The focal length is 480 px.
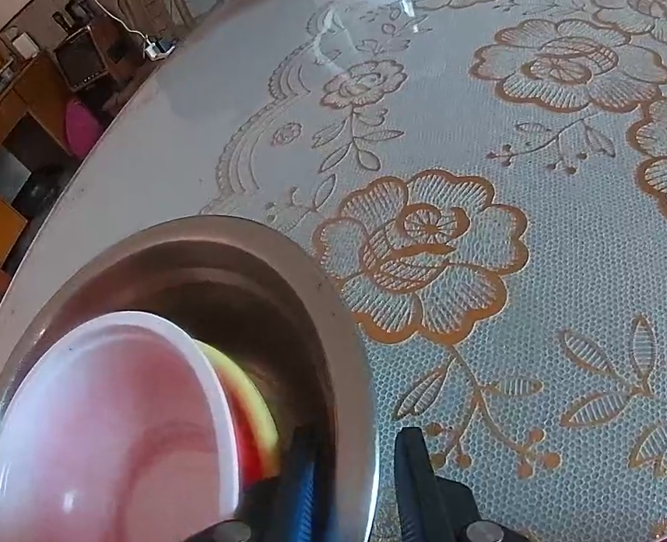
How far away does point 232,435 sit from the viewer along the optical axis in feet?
0.33

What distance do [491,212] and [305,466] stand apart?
13.0 centimetres

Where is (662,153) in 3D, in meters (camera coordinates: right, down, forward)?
(0.141, -0.054, 0.167)

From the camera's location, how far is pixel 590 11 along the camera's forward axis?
24.9 cm

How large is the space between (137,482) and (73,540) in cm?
3.5

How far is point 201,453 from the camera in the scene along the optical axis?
146 millimetres

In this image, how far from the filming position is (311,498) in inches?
3.58

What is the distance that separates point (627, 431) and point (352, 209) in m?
0.15

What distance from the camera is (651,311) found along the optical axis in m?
0.13

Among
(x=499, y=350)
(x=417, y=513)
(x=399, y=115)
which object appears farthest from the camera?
(x=399, y=115)

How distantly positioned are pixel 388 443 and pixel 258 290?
0.06m

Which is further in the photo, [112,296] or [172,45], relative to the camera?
[172,45]

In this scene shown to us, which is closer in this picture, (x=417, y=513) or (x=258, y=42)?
(x=417, y=513)

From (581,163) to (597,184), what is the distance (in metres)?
0.01

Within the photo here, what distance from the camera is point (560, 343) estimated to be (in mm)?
142

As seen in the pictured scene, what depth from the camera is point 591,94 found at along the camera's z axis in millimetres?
203

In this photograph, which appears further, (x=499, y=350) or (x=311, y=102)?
(x=311, y=102)

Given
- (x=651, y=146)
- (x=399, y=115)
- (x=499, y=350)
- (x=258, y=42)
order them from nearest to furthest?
(x=499, y=350) < (x=651, y=146) < (x=399, y=115) < (x=258, y=42)

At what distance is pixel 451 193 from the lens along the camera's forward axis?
199 millimetres

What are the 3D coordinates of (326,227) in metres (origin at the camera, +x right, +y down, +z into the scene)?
(-0.003, -0.019, 0.215)

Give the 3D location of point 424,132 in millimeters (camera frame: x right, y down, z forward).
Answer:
(45, -70, 230)

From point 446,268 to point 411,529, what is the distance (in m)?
0.11

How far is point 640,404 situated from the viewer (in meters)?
0.12
